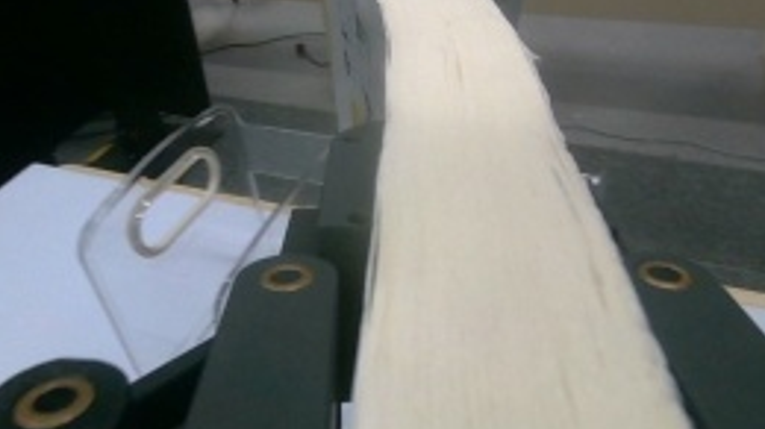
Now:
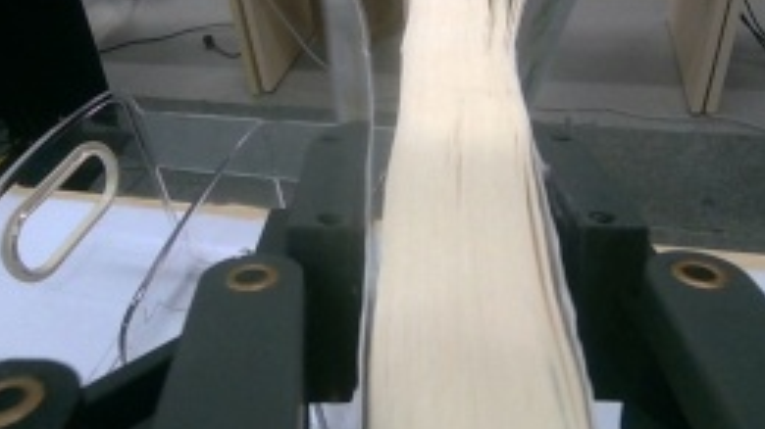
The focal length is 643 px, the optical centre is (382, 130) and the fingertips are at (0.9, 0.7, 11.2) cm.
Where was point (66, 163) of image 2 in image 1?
[180, 162]
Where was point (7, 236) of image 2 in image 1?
[132, 219]
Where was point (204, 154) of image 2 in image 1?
[291, 161]
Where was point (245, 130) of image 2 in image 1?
[327, 142]
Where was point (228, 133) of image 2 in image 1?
[312, 143]
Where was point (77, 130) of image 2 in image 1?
[192, 136]
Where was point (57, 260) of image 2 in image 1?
[168, 240]
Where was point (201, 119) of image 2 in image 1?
[288, 126]
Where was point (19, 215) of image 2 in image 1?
[142, 203]
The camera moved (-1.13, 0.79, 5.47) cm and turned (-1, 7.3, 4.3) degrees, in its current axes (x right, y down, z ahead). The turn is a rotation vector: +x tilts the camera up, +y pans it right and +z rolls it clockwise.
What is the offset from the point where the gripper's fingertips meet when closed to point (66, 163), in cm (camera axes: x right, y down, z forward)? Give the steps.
Match in image 1: (180, 162)
Lens distortion: small, but there's too little parallax to triangulate reliably
Estimated depth ≈ 31.6 cm
Right of the camera ≈ -15.7 cm
Down from the camera ≈ 1.6 cm
From the fingertips = (right, down, depth) − fingertips = (-15.7, 1.6, 31.6) − (0.9, 0.7, 11.2) = (-16.6, 0.9, 20.4) cm
Between the fingers? no
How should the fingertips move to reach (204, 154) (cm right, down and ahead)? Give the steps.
Match in image 1: (291, 161)
Lens distortion: small
Corrected for the turn = (291, 161) rotated by (1, -7.3, -4.3) degrees = (208, 160)
Parallax in y = 160 − 154 = 6 px, too small to triangulate
Estimated depth ≈ 35.9 cm
Right of the camera = (x − centre x) × depth / focal length = (204 − 382) × 35.9 / 643 = -9.9 cm
Down from the camera = (y − centre y) × depth / focal length = (154 − 130) × 35.9 / 643 = 1.3 cm
From the fingertips = (right, down, depth) − fingertips = (-9.9, 1.3, 35.9) − (0.9, 0.7, 11.2) = (-10.8, 0.6, 24.7) cm
Between the fingers? no
